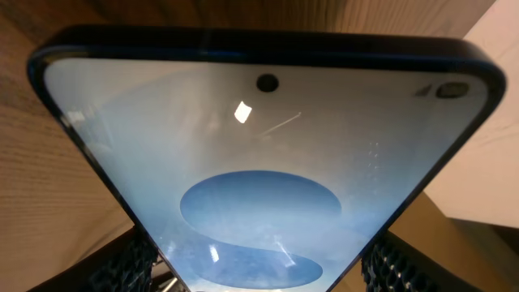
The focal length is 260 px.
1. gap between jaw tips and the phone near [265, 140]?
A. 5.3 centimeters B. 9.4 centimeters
A. 5.3 centimeters
